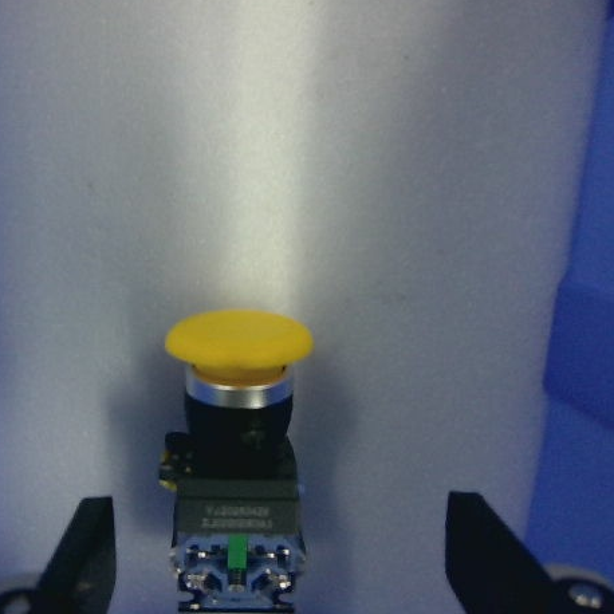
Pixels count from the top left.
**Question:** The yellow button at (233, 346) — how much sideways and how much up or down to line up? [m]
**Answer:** left: 0.012; up: 0.043

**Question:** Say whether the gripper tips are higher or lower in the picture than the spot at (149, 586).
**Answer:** higher

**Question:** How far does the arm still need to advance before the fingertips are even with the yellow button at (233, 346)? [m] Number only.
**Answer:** 0.015

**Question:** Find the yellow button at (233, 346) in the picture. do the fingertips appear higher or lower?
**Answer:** lower

